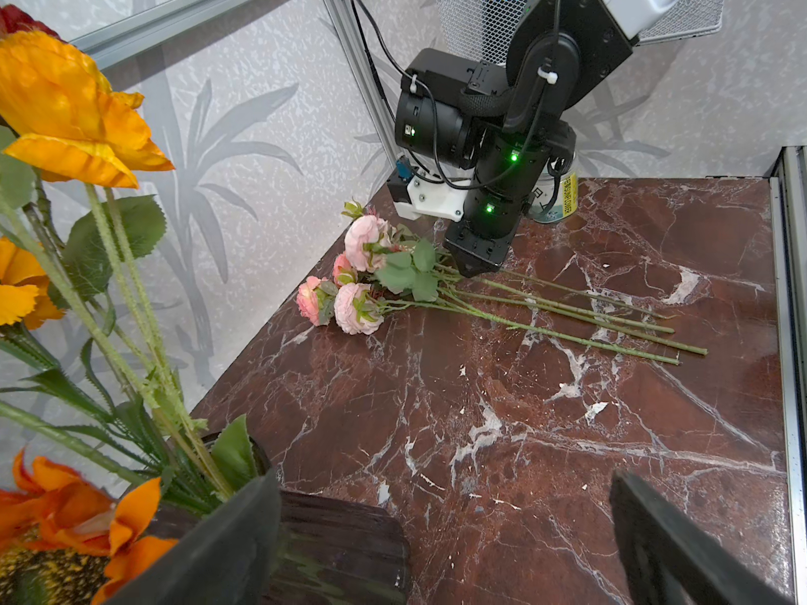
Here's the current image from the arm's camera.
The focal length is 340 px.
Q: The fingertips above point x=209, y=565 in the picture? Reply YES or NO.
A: YES.
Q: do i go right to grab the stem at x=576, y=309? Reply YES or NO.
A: YES
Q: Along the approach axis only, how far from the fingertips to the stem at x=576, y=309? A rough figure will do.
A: About 13in, forward only.
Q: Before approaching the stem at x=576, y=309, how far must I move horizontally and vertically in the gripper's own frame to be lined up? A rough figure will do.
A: It's 7in to the right and 5in down in the gripper's frame.
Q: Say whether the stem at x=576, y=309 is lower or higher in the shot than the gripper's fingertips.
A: The stem at x=576, y=309 is higher in the shot.
